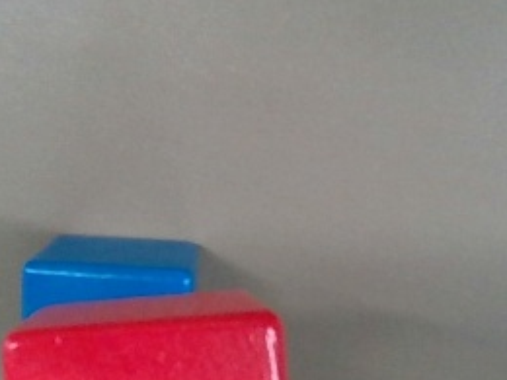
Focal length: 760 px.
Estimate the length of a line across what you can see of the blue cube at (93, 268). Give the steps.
True span ≈ 5.8 cm
Edge pixels: (21, 280), (199, 253)
Span in pixels = √((199 − 21)² + (280 − 253)²) = 180 px
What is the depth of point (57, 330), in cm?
13.2
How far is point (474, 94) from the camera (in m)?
0.251
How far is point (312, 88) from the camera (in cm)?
25.1
